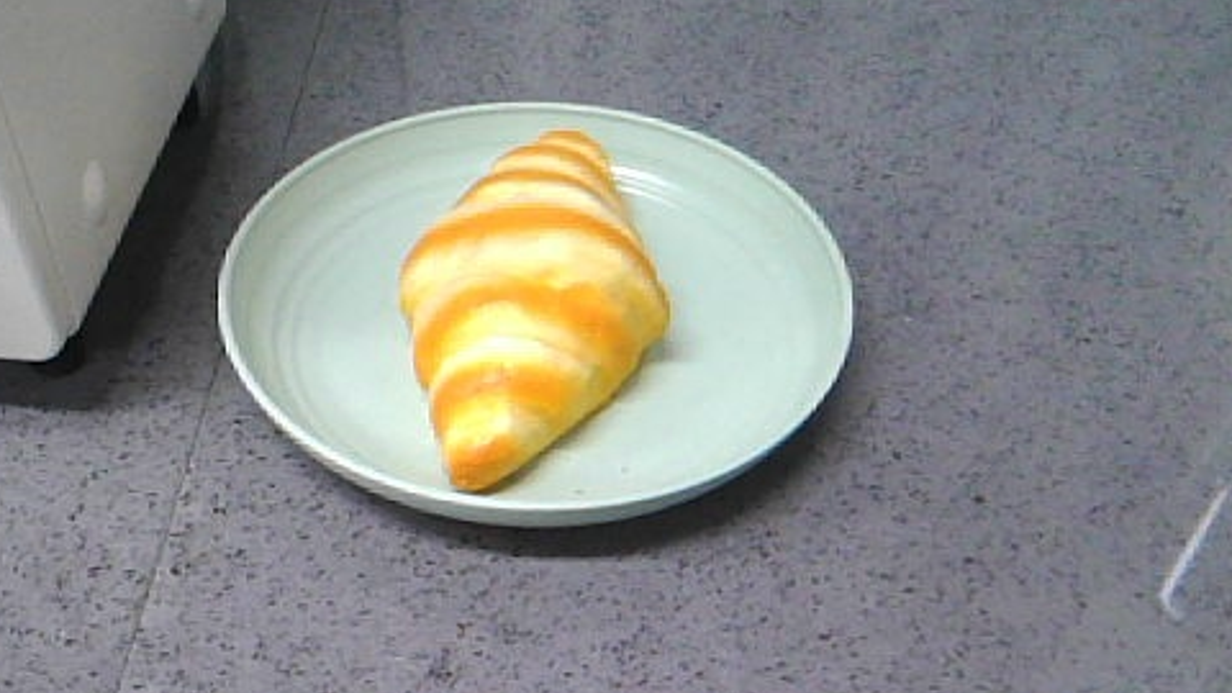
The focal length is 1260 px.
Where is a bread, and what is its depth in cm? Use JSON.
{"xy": [535, 304], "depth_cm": 36.4}
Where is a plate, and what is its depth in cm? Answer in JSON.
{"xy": [750, 265], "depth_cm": 42.7}
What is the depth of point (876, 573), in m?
0.36
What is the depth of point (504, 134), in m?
0.46
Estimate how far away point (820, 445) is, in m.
0.39
